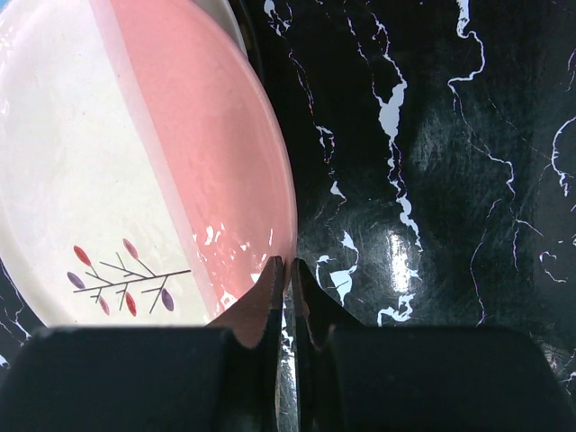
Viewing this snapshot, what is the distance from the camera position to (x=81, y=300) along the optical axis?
8.23 inches

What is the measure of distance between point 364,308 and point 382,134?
0.375ft

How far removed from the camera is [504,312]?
214 mm

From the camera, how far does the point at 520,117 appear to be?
0.175m

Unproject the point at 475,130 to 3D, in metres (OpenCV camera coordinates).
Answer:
(0.096, -0.047, 0.182)

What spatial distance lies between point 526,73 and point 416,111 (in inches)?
2.06

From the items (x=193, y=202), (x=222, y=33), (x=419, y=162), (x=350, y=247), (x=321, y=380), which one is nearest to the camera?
(x=321, y=380)

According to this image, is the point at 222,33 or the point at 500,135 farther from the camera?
the point at 500,135

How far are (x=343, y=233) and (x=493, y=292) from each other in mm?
97

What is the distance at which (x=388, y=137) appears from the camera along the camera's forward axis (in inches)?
7.59

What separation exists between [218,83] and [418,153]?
11.3 cm

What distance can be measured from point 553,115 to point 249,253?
16.3cm

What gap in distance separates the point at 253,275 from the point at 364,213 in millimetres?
82

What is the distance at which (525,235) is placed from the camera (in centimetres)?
19.5

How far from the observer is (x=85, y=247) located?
19.6cm

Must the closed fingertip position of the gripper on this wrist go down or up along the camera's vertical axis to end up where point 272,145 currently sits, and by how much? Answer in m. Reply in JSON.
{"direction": "up", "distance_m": 0.049}

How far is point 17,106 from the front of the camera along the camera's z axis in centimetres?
17.7

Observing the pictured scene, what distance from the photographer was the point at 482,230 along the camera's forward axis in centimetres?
20.0

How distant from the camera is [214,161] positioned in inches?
6.10

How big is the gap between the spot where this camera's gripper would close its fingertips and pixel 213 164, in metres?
0.055

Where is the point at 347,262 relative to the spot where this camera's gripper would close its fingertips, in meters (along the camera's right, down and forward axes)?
(0.038, 0.008, 0.077)

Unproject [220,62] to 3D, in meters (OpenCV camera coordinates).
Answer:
(-0.028, -0.062, 0.137)

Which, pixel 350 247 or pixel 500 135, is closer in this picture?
pixel 500 135

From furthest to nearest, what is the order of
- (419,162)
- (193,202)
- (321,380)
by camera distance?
(419,162), (193,202), (321,380)

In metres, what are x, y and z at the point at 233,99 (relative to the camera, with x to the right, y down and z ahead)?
(-0.023, -0.048, 0.141)

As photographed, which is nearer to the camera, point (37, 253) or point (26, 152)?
point (26, 152)

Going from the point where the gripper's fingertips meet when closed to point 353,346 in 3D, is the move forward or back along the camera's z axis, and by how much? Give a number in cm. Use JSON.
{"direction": "back", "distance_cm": 11.7}
